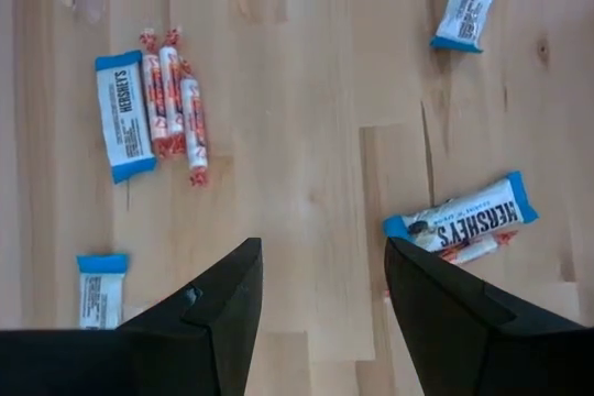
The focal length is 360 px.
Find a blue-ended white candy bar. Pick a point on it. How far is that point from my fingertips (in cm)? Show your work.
Where the fingertips would meet: pixel (334, 257), depth ≈ 10.9 cm
Blue-ended white candy bar: pixel (123, 116), depth ≈ 24.9 cm
Forward = object depth − fingertip depth = 24.9 − 10.9 = 14.0 cm
Right of the fingertips ≈ -13.3 cm
Down from the fingertips ≈ -7.4 cm
Total distance = √(forward² + right² + down²) = √(14.0² + (-13.3)² + (-7.4)²) = 20.7 cm
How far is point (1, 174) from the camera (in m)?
0.261
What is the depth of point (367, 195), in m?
0.240
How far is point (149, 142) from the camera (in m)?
0.247
